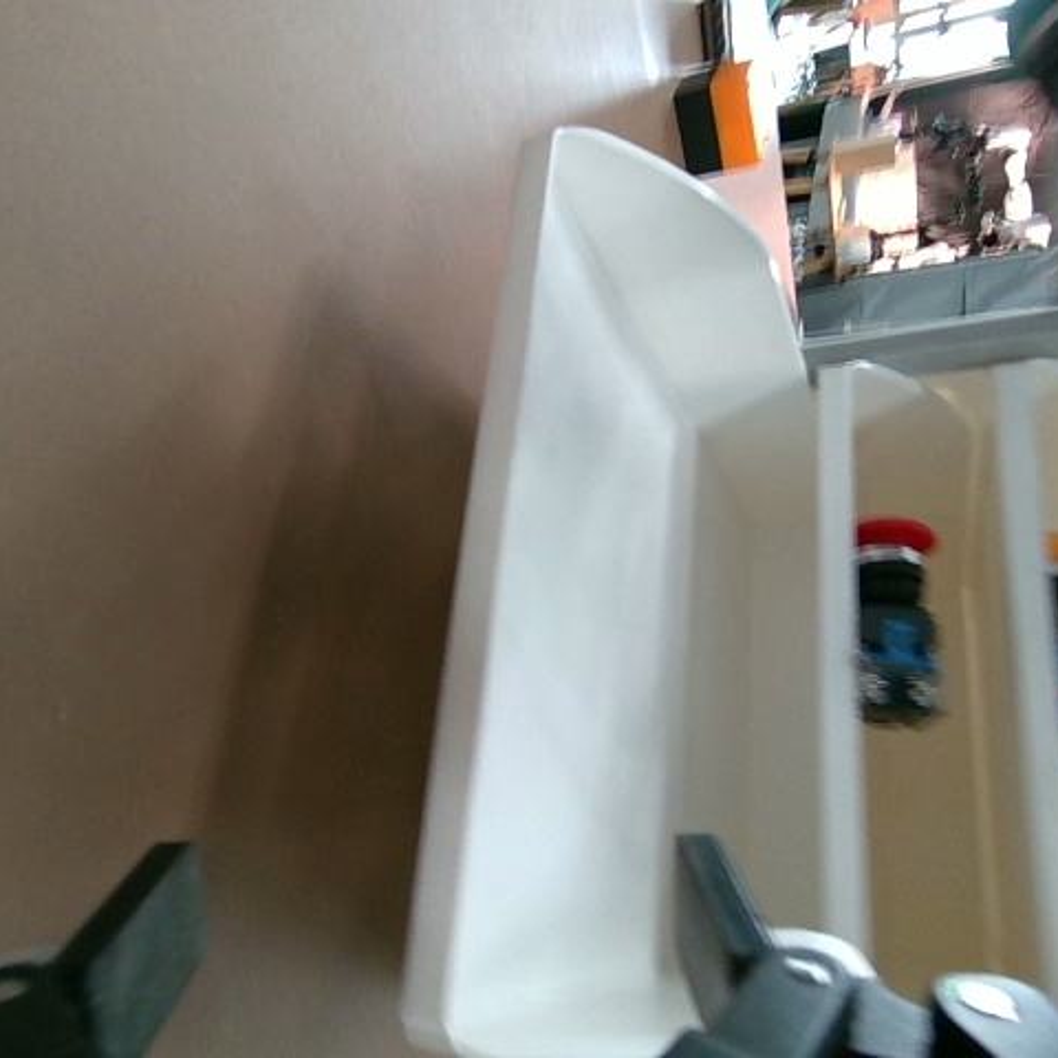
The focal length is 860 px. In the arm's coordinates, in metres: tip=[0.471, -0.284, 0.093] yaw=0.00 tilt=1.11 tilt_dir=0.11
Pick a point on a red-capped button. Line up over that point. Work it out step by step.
Red-capped button: pixel (913, 534)
Where the gripper would land: (95, 799)
Offset right in the picture ≈ 0.227 m
Offset up in the picture ≈ 0.062 m
Picture right, in the arm's axes = (cos(yaw), sin(yaw)) = (cos(0.00), sin(0.00)) = (1.000, 0.000)
Picture up, in the arm's axes = (-sin(yaw), cos(yaw)) = (0.000, 1.000)
Move = offset right × picture right + offset up × picture up = 0.227 × (1.000, 0.000) + 0.062 × (0.000, 1.000) = (0.227, 0.062) m
Target = tip + move = (0.471, -0.284) + (0.227, 0.062) = (0.698, -0.222) m
Length of the move = √(0.227² + 0.062²) = 0.235 m
Lined up before the move (within 0.02 m)? 0.235 ≥ 0.02, so no
